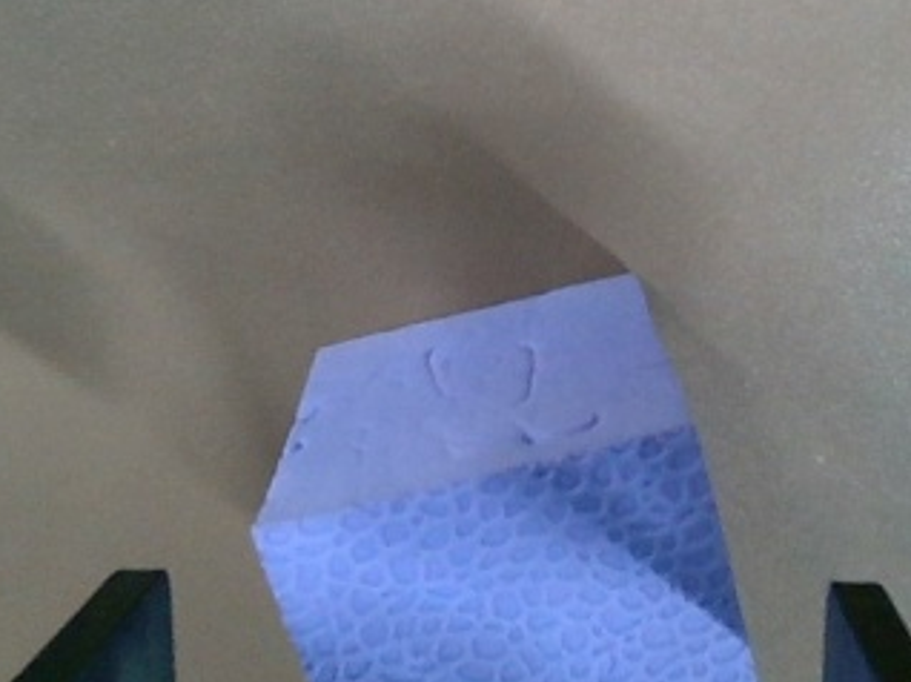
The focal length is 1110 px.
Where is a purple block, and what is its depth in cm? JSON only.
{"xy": [494, 554], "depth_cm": 14.5}
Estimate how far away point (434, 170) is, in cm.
19.4
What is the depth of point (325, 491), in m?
0.150
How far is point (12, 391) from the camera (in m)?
0.202
